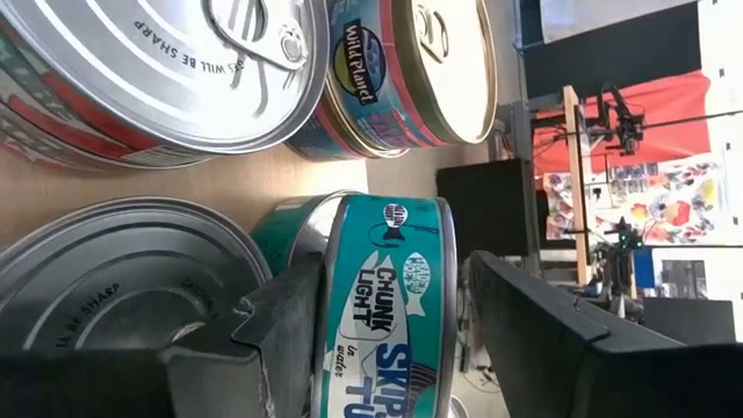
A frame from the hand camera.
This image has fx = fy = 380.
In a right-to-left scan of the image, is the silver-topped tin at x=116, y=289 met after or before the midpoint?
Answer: after
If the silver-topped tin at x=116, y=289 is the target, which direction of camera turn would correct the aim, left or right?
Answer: left
